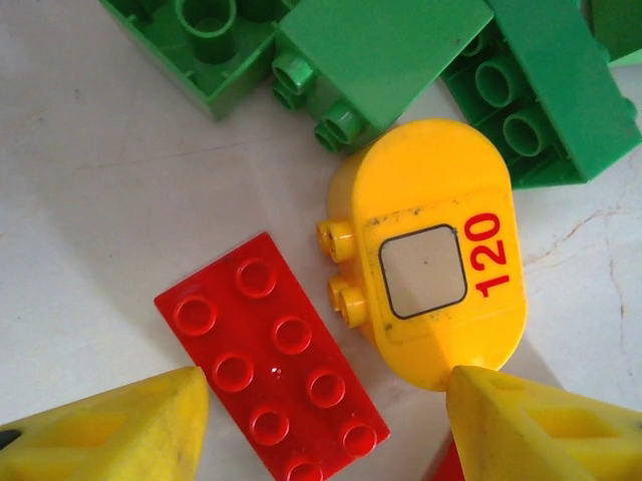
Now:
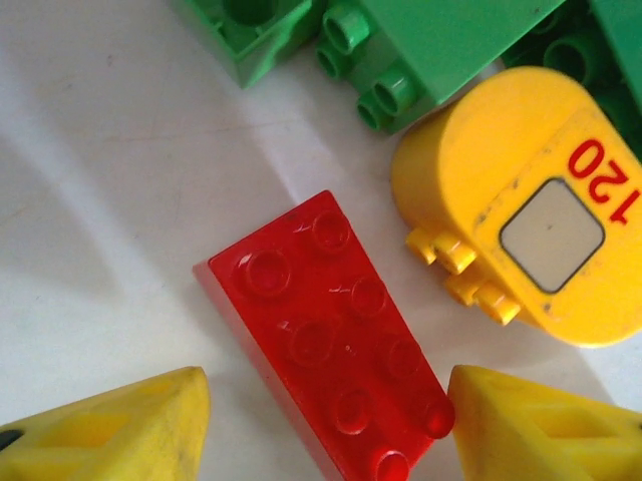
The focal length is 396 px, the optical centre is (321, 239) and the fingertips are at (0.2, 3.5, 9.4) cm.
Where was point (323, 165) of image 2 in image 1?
[282, 184]
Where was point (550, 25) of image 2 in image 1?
[477, 48]
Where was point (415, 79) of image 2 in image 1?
[358, 113]
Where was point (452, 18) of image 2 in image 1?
[386, 57]
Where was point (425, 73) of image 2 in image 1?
[365, 108]
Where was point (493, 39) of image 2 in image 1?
[423, 71]
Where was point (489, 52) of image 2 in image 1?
[421, 83]
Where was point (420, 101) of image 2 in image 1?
[366, 131]
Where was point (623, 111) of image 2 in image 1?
[541, 125]
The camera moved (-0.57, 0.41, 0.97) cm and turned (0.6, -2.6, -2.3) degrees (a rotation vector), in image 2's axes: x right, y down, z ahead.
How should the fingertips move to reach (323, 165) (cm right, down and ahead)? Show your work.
Match in image 1: (282, 184)
Lens distortion: small
With the camera's turn undone = (282, 184) rotated by (-0.6, 2.6, 2.3) degrees = (302, 187)
Shift in y = 187 - 165 = 22 px
Pixels from centre = 187 - 239 = -52 px
Depth = (focal length · move down - pixels from centre · move ahead) / shift = (396 · 0.41 - (-52) · 0.97) / 22 = (162.36 - (-50.44)) / 22 = 212.8 / 22 = 9.7 cm
Right of the camera = (x - centre x) · depth / focal length = (323 - 321) · 9.7 / 396 = 0.0 cm
Down from the camera = (y - centre y) · depth / focal length = (165 - 239) · 9.7 / 396 = -1.8 cm
Offset = (right, down, depth) - fingertips = (0.0, -1.8, 9.7) - (0.2, 3.5, 9.4) = (-0.2, -5.3, 0.3) cm
If I closed now, would that point be between the fingertips? no
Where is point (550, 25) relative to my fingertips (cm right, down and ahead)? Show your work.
Match in image 1: (477, 48)
Lens distortion: small
With the camera's turn undone = (477, 48) rotated by (-0.6, 2.6, 2.3) degrees = (505, 56)
Shift in x = 505 - 550 = -45 px
Pixels from centre = 505 - 321 = 184 px
Depth = (focal length · move right - pixels from centre · move ahead) / shift = (396 · (-0.57) - 184 · 0.97) / (-45) = (-225.72 - 178.48) / (-45) = -404.2 / (-45) = 9.0 cm
Right of the camera = (x - centre x) · depth / focal length = (550 - 321) · 9.0 / 396 = 5.2 cm
Down from the camera = (y - centre y) · depth / focal length = (25 - 239) · 9.0 / 396 = -4.9 cm
Offset = (right, down, depth) - fingertips = (5.2, -4.9, 9.0) - (0.2, 3.5, 9.4) = (5.0, -8.4, -0.4) cm
If I closed now, would that point be between the fingertips? no
